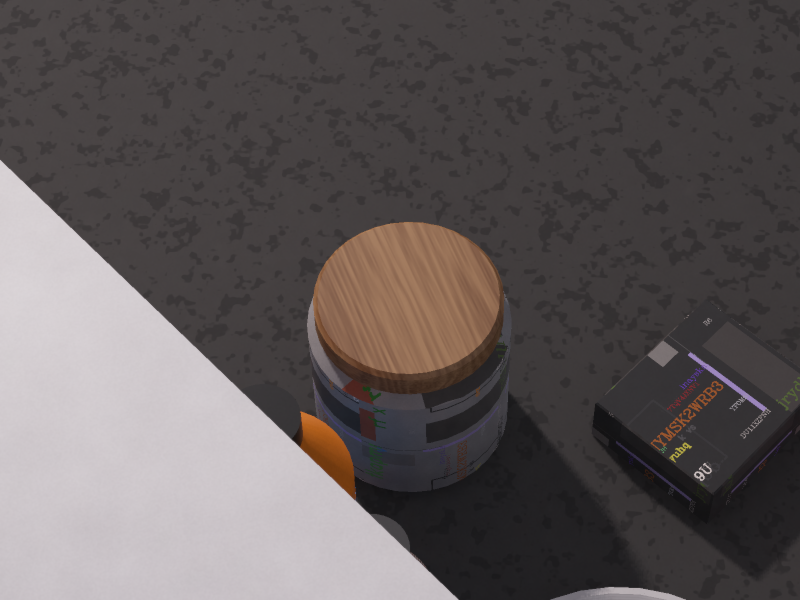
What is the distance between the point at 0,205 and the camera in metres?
0.595

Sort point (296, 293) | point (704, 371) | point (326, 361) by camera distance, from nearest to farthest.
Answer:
point (326, 361) → point (704, 371) → point (296, 293)

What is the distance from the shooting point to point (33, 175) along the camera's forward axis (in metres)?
1.010

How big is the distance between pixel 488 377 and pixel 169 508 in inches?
12.81

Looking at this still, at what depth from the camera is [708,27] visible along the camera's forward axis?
105.7 centimetres

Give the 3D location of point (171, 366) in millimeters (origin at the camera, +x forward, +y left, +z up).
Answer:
(562, 65, -19)

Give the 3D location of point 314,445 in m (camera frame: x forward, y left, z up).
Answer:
(0.766, 0.033, -0.056)

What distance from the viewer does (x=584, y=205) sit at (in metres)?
0.992

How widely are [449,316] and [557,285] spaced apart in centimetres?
13.9

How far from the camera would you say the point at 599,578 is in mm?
877

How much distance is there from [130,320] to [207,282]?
0.401 m

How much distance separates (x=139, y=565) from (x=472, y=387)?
1.088ft

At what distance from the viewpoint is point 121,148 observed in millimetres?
1019

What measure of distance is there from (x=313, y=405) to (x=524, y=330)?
0.357ft

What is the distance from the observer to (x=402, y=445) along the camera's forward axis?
86.2 centimetres

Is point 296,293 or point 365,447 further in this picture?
point 296,293

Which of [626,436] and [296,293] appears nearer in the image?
[626,436]

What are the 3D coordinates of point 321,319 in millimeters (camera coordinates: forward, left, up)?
(839, 33, -8)

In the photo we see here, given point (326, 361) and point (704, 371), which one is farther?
point (704, 371)

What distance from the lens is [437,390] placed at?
836 millimetres

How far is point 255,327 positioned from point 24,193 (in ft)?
1.192

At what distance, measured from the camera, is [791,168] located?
3.290 ft

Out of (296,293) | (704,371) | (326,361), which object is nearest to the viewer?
(326,361)
